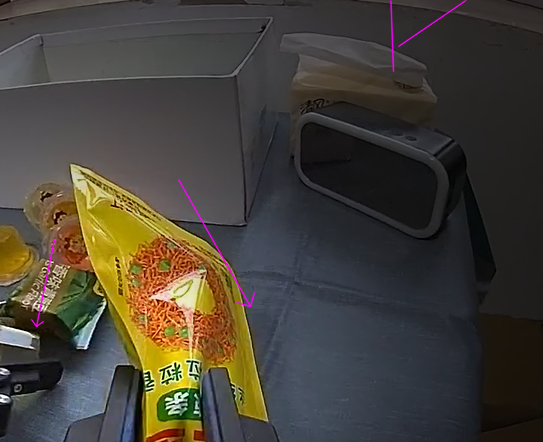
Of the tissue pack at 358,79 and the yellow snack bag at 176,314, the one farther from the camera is the tissue pack.
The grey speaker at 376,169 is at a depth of 13.7 inches.
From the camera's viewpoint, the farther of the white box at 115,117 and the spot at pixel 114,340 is the white box at 115,117.
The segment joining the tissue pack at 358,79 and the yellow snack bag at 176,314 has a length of 13.3 inches.
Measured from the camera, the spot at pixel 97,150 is 13.2 inches away.
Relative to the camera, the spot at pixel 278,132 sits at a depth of 19.4 inches.
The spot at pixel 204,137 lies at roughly 12.5 inches from the camera.
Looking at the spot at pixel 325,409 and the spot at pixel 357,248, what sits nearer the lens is the spot at pixel 325,409.
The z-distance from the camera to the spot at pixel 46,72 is 20.1 inches.
